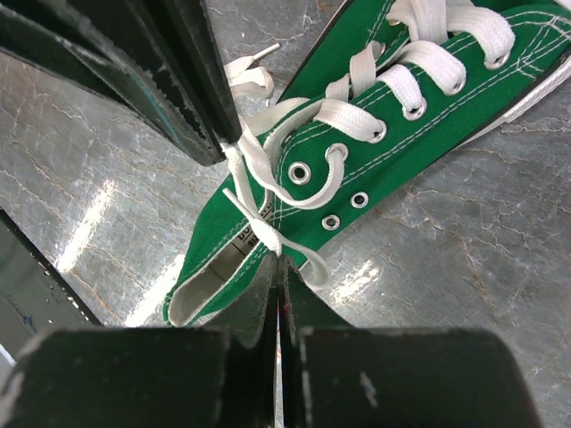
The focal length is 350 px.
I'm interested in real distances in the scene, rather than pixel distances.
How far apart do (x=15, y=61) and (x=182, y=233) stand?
0.19 metres

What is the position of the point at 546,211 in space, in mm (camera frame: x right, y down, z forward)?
(130, -1, 170)

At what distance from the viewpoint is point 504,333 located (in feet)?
0.62

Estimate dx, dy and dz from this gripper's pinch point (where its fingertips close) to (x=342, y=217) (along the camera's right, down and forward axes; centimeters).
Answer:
(3.0, -2.0, 1.9)

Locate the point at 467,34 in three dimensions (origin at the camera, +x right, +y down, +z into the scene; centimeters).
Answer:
(6.5, -6.4, 12.3)

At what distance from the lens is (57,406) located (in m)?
0.03

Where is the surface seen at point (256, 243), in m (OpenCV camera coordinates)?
(-0.014, 0.014, 0.173)

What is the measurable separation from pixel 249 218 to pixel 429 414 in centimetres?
12.4

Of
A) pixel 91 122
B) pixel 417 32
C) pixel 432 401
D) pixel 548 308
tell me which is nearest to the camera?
pixel 432 401

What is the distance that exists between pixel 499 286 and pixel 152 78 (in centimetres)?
19.3

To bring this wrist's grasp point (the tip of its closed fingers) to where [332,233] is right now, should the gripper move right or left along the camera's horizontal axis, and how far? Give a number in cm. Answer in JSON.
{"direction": "right", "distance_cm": 2.6}

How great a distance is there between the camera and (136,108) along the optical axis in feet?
0.27

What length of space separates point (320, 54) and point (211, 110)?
0.306 ft

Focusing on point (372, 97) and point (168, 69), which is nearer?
point (168, 69)

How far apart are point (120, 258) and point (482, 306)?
0.25 meters

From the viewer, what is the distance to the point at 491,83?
0.13 metres

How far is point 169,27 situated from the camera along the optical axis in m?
0.07

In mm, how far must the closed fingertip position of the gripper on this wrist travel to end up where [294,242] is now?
11

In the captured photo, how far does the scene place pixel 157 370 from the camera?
0.03 m

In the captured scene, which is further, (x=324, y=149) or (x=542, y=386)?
(x=542, y=386)

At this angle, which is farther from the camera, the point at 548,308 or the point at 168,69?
the point at 548,308

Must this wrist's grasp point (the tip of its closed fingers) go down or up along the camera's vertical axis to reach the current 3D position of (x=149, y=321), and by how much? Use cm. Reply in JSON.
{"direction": "down", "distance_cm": 6.4}

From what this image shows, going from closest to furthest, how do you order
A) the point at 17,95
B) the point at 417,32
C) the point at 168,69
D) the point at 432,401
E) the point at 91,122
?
the point at 432,401
the point at 168,69
the point at 417,32
the point at 91,122
the point at 17,95

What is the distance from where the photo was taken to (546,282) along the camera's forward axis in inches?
6.94

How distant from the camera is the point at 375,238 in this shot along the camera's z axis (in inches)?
7.94

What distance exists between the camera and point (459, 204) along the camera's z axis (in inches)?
7.20

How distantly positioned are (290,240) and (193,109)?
0.293 ft
